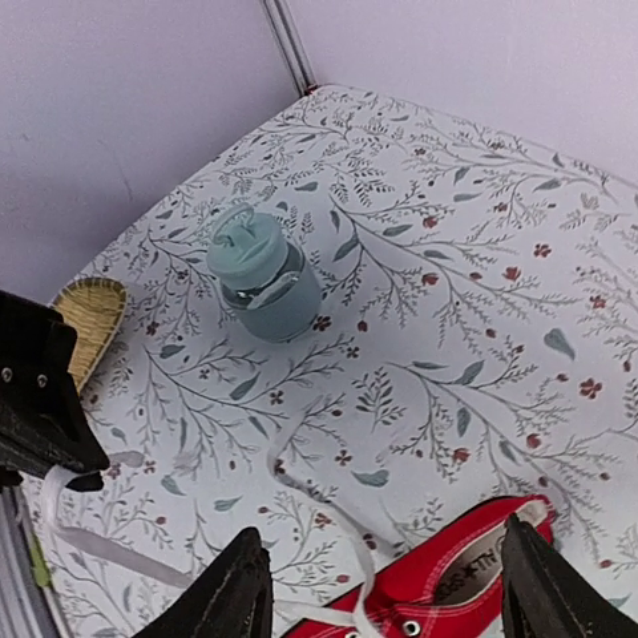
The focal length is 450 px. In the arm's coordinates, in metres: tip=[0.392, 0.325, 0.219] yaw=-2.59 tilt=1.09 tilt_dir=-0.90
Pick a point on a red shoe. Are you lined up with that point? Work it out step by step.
Red shoe: at (440, 590)
Going straight down, the gripper lands at: (454, 577)
Error right in the picture ≈ -0.009 m
Error up in the picture ≈ -0.006 m
Picture right, in the arm's axes = (cos(yaw), sin(yaw)) = (cos(-2.59), sin(-2.59)) = (-0.852, -0.524)
Picture up, in the arm's axes = (-sin(yaw), cos(yaw)) = (0.524, -0.852)
Move = error right * picture right + error up * picture up = -0.009 * (-0.852, -0.524) + (-0.006) * (0.524, -0.852) = (0.005, 0.010) m
New position = tip + move = (0.392, 0.325) + (0.005, 0.010) = (0.397, 0.335) m
Length of the move = sqrt(0.005^2 + 0.010^2) = 0.011 m
Lined up (within 0.02 m)? 0.011 < 0.02, so yes
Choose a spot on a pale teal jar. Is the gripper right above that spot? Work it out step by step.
Pale teal jar: at (269, 285)
Going straight down, the gripper lands at: (454, 577)
Error right in the picture ≈ -0.122 m
Error up in the picture ≈ 0.217 m
Picture right, in the arm's axes = (cos(yaw), sin(yaw)) = (cos(-2.59), sin(-2.59)) = (-0.852, -0.524)
Picture up, in the arm's axes = (-sin(yaw), cos(yaw)) = (0.524, -0.852)
Move = error right * picture right + error up * picture up = -0.122 * (-0.852, -0.524) + 0.217 * (0.524, -0.852) = (0.218, -0.121) m
New position = tip + move = (0.392, 0.325) + (0.218, -0.121) = (0.610, 0.204) m
Length of the move = sqrt(0.218^2 + (-0.121)^2) = 0.249 m
Lined up (within 0.02 m)? 0.249 >= 0.02, so no
